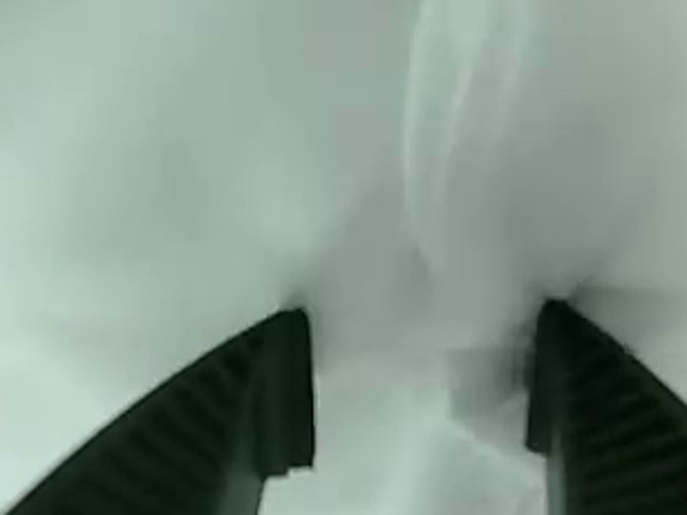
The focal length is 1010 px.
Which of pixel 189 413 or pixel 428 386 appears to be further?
pixel 428 386

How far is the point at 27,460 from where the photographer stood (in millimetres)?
169

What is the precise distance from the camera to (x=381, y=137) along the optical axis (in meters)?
0.135

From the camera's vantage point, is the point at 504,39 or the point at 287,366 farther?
the point at 287,366

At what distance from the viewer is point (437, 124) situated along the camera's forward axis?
133 mm

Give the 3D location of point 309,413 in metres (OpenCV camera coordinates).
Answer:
(-0.005, 0.022, 0.149)

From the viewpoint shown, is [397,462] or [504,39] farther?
[397,462]

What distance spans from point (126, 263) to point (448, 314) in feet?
0.157

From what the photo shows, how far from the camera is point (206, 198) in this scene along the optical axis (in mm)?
142

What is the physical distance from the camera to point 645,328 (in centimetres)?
15.0

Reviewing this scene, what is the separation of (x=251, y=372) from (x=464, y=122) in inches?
1.77

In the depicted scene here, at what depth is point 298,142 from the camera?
137 mm

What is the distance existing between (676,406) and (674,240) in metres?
0.025

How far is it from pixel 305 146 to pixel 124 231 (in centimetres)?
3.0

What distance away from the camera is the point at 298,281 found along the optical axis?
149mm

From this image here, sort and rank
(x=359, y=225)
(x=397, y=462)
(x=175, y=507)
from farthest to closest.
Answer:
(x=397, y=462)
(x=359, y=225)
(x=175, y=507)

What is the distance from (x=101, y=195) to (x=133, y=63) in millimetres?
21

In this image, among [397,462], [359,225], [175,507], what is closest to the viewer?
[175,507]

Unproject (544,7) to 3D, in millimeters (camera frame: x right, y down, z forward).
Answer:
(25, -31, 123)

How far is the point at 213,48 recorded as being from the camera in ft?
0.425

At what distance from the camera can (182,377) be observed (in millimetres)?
138

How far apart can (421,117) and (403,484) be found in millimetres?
65

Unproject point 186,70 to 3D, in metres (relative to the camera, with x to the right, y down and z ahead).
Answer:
(-0.021, -0.025, 0.132)
